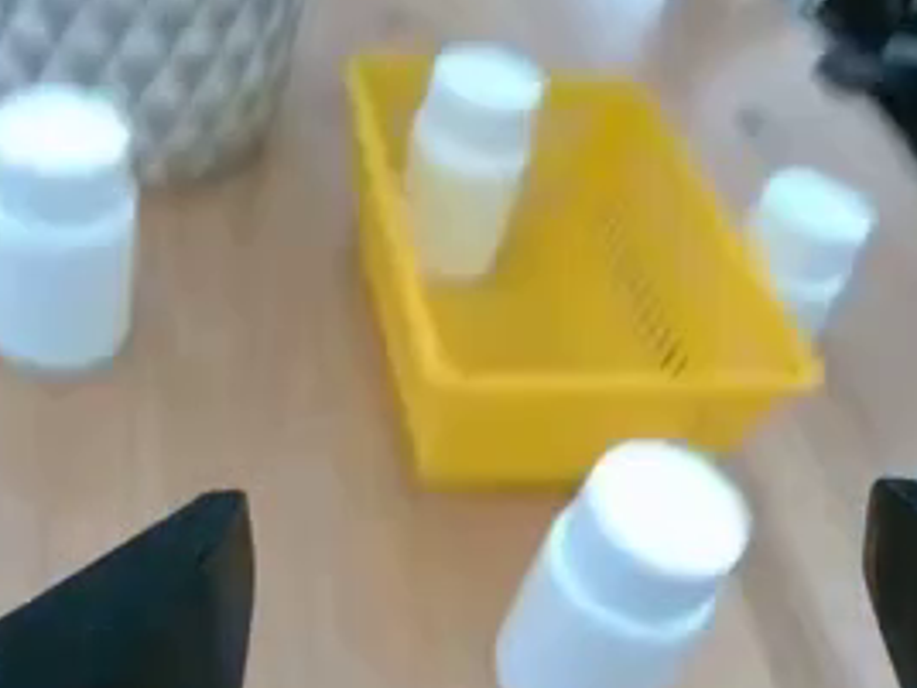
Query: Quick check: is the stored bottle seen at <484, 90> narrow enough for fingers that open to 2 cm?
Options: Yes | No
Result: No
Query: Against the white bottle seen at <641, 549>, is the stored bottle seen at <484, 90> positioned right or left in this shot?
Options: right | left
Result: left
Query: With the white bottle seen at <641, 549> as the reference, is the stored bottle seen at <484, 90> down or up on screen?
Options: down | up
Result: up
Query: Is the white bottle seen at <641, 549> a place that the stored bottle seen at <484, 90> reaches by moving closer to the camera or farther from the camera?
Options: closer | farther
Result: closer
